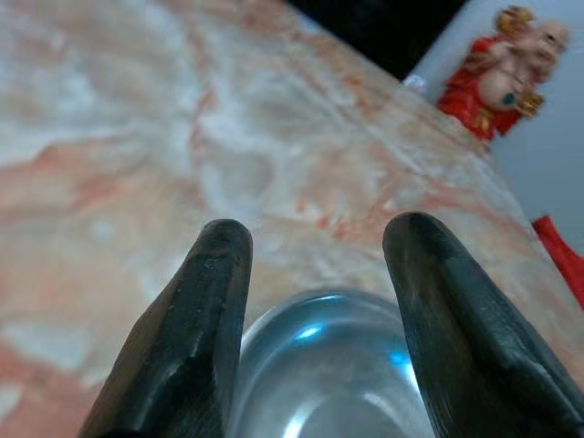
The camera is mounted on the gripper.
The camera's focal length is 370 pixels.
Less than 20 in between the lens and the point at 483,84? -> No.
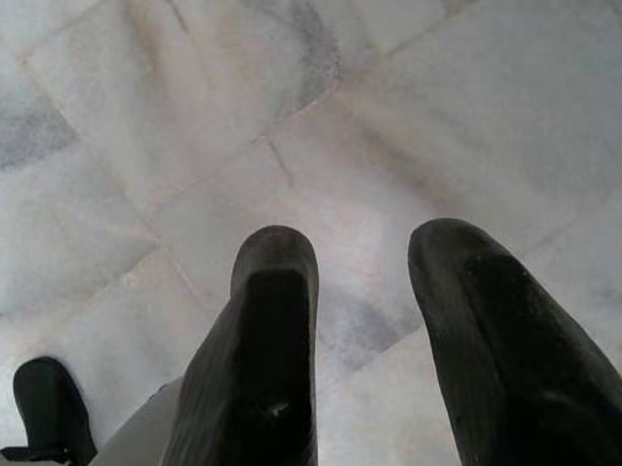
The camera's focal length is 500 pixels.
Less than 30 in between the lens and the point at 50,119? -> Yes.
